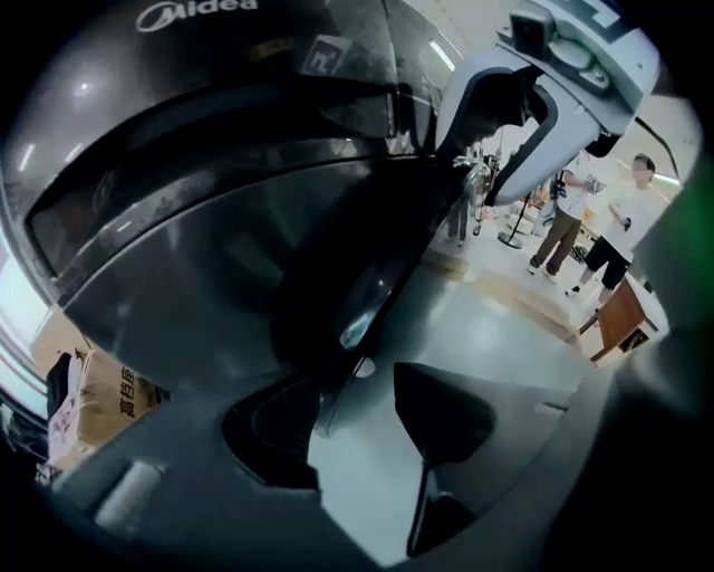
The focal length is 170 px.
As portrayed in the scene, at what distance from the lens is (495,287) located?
3.371 feet

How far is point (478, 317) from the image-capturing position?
0.782 meters

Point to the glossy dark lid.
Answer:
(223, 223)

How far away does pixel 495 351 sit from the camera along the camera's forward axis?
2.068 feet

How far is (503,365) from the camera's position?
1.870ft

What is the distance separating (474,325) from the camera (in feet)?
2.455

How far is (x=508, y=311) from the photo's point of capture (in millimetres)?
799
